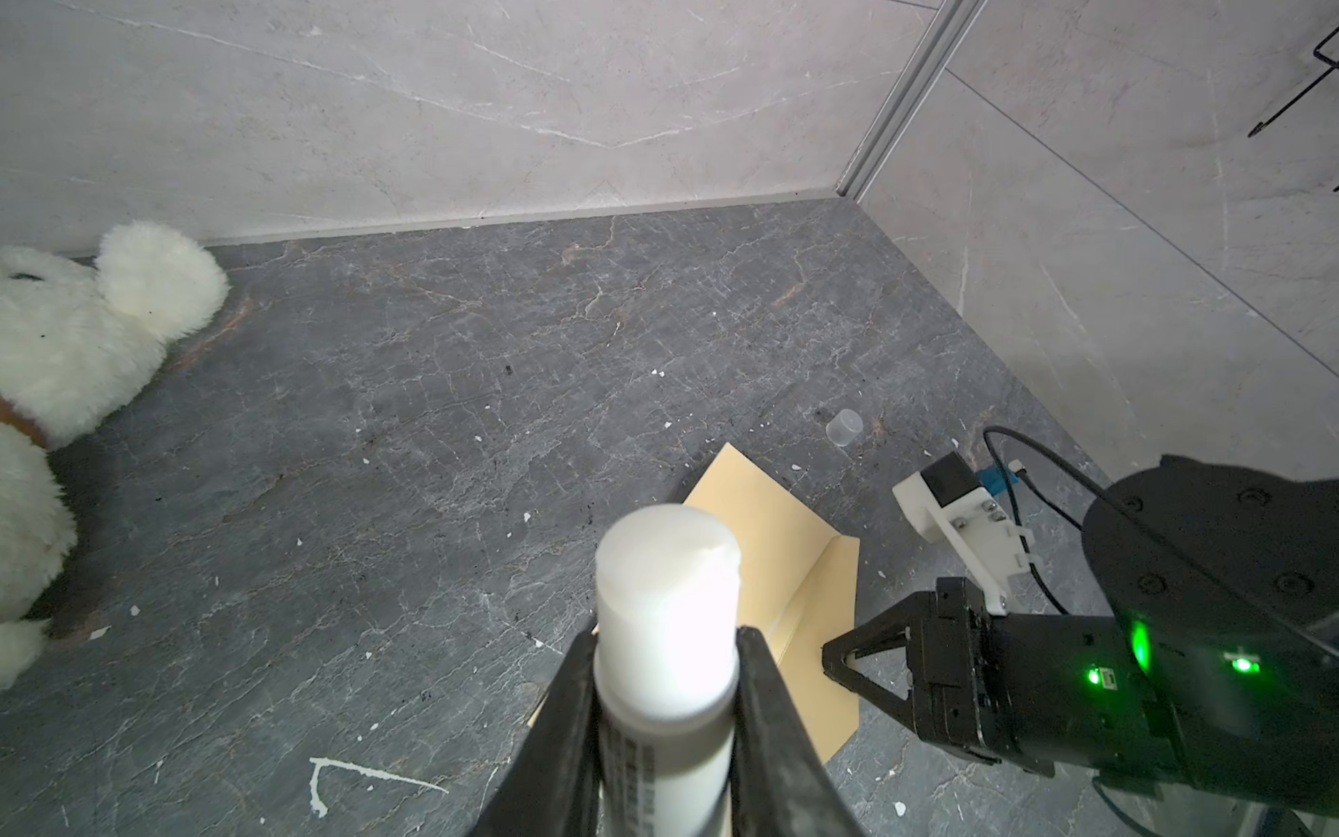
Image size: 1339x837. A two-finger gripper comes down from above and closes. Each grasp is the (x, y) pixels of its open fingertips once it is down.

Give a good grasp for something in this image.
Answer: [[824, 414], [858, 450]]

